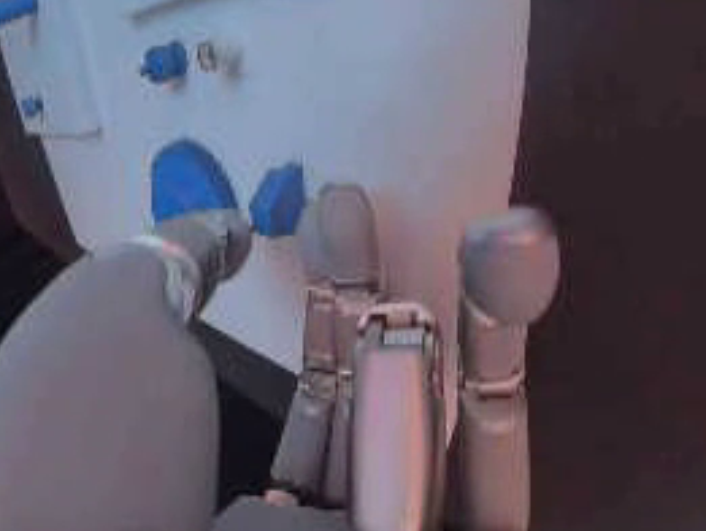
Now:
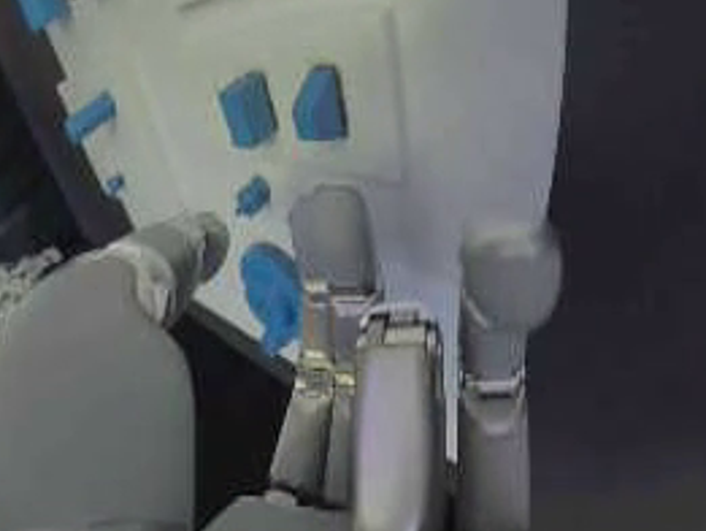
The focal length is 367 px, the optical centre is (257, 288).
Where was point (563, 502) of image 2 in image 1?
[568, 482]
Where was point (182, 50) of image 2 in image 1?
out of view
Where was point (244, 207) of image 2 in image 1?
[152, 65]
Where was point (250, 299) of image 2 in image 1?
[158, 216]
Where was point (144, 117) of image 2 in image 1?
[65, 7]
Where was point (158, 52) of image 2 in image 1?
out of view
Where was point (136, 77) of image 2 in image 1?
out of view
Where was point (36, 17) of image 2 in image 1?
out of view
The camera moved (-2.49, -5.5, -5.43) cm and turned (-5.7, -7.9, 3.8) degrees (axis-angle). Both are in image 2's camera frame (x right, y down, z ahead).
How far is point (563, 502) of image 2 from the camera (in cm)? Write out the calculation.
Same point in image 1: (568, 482)
Lens distortion: too large to triangulate
Depth by eye ≈ 16.1 cm
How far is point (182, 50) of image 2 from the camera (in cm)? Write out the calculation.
Same point in image 1: out of view, so can't triangulate
Depth by eye ≈ 17.8 cm
